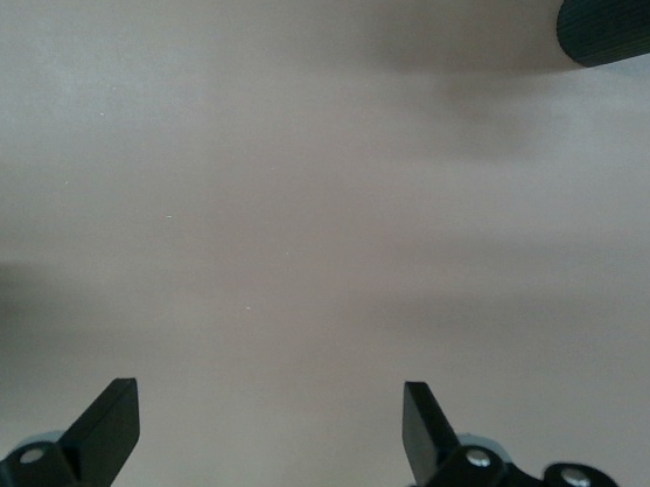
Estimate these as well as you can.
Query: What is the full left/right, up/down, forward/back move of the jaws toward the black cylinder?
Result: 11.5 inches to the right, 8.6 inches up, 10.2 inches forward
